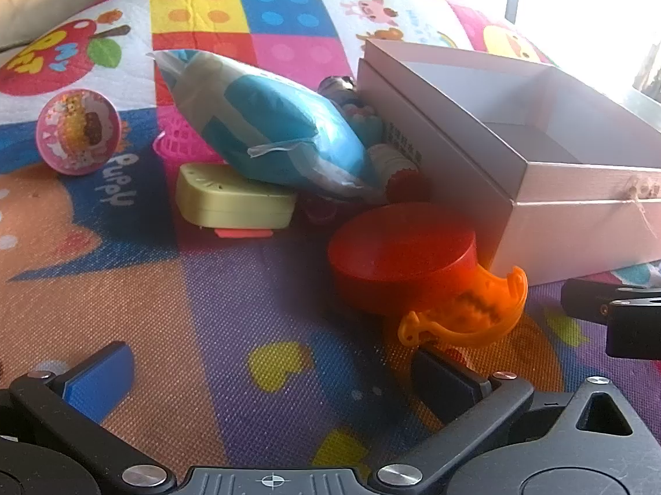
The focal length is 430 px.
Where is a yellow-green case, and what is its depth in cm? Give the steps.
Location: (233, 205)
Edges: (176, 181), (287, 226)
Size in the image = √((287 - 176)² + (226 - 181)²) = 120 px
Real size ≈ 5.6 cm
Depth = focal length × real size / size in the image = 430 × 5.6 / 120 = 20.1 cm
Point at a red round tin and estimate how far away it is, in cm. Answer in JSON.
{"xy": [404, 257], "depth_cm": 15.7}
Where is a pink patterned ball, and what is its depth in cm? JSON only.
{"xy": [79, 132], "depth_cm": 24.5}
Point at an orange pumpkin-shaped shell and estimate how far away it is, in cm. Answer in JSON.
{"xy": [473, 315], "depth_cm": 14.8}
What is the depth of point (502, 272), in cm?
17.3
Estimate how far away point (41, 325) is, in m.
0.160
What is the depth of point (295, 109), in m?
0.176
